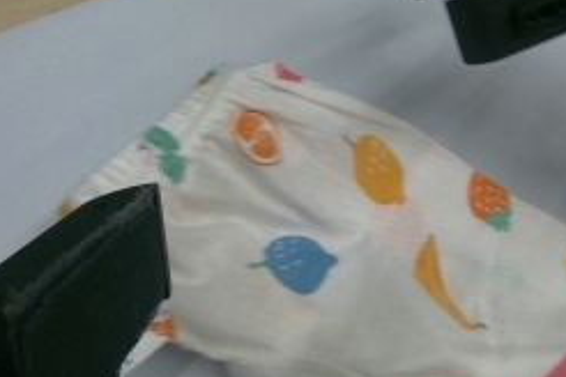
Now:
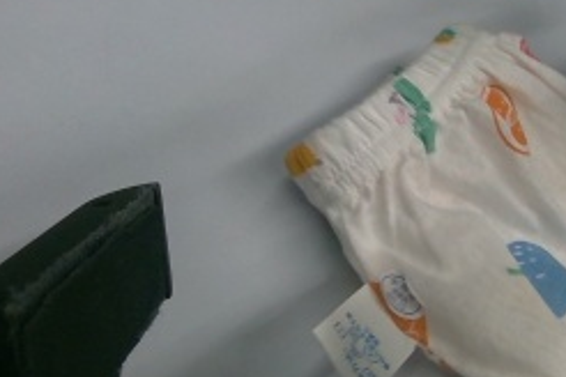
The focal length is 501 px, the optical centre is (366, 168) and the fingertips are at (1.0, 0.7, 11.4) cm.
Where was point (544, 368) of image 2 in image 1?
[263, 339]
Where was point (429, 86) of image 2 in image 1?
[180, 127]
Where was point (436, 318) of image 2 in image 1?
[180, 316]
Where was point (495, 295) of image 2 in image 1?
[233, 288]
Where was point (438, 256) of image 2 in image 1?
[183, 266]
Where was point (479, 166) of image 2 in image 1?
[228, 184]
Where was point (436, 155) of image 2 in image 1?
[184, 184]
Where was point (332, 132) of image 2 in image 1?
[84, 187]
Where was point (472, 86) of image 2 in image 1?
[221, 117]
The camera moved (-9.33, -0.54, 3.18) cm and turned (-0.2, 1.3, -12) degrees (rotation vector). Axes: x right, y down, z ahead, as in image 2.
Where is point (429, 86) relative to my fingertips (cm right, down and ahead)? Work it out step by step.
Match in image 1: (180, 127)
Lens distortion: small
Without the rotation = (180, 127) rotated by (0.2, -1.3, 12) degrees = (180, 86)
Disparity in x = 180 - 429 = -249 px
Pixels from centre = 180 - 366 = -186 px
Depth = (focal length * move right - pixels from centre * move ahead) / disparity = (501 * (-9.33) - (-186) * 3.18) / (-249) = (-4674.33 - (-591.48)) / (-249) = -4082.85 / (-249) = 16.4 cm
Right of the camera = (x - centre x) * depth / focal length = (429 - 366) * 16.4 / 501 = 2.1 cm
Down from the camera = (y - centre y) * depth / focal length = (86 - 168) * 16.4 / 501 = -2.7 cm
Offset = (right, down, depth) - fingertips = (2.1, -2.7, 16.4) - (1.0, 0.7, 11.4) = (1.1, -3.4, 5.0) cm
Would closing now pinch that exact spot? no
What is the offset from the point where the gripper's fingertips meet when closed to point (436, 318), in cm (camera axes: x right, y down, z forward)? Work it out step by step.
Match in image 1: (180, 316)
Lens distortion: small
Without the rotation = (180, 316) rotated by (0.2, -1.3, 12) degrees = (140, 272)
Disparity in x = 140 - 436 = -296 px
Pixels from centre = 140 - 366 = -226 px
Depth = (focal length * move right - pixels from centre * move ahead) / disparity = (501 * (-9.33) - (-226) * 3.18) / (-296) = (-4674.33 - (-718.68)) / (-296) = -3955.65 / (-296) = 13.4 cm
Right of the camera = (x - centre x) * depth / focal length = (436 - 366) * 13.4 / 501 = 1.9 cm
Down from the camera = (y - centre y) * depth / focal length = (318 - 168) * 13.4 / 501 = 4.0 cm
Offset = (right, down, depth) - fingertips = (1.9, 4.0, 13.4) - (1.0, 0.7, 11.4) = (0.9, 3.3, 2.0) cm
Would closing now pinch that exact spot? no
